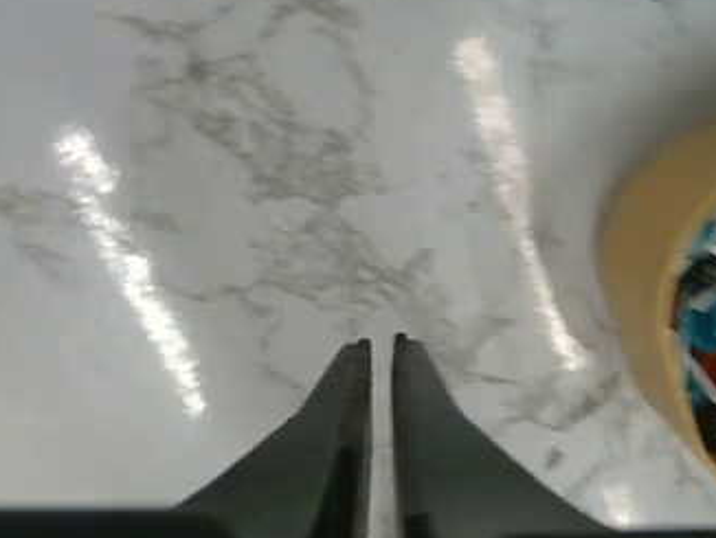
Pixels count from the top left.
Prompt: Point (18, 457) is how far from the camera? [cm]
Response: 23.9 cm

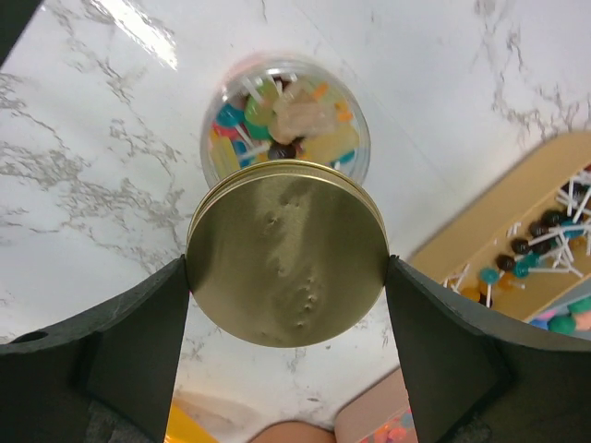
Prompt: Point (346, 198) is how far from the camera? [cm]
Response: 13.3 cm

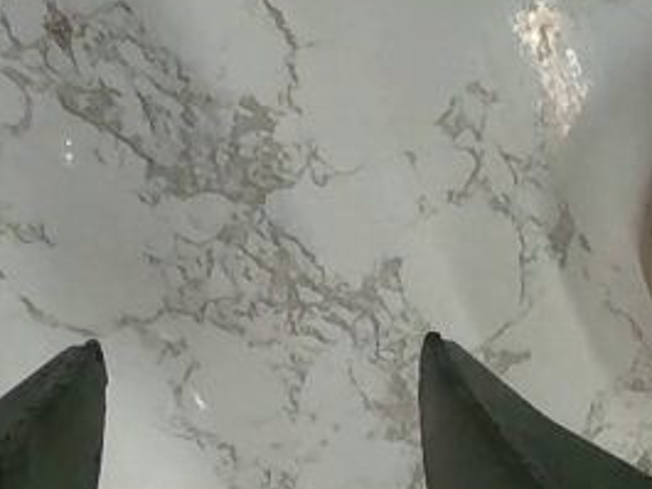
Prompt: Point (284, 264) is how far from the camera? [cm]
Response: 19.4 cm

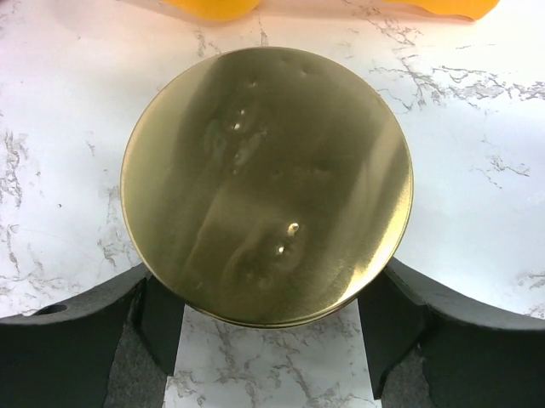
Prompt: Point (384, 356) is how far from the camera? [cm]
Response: 10.9 cm

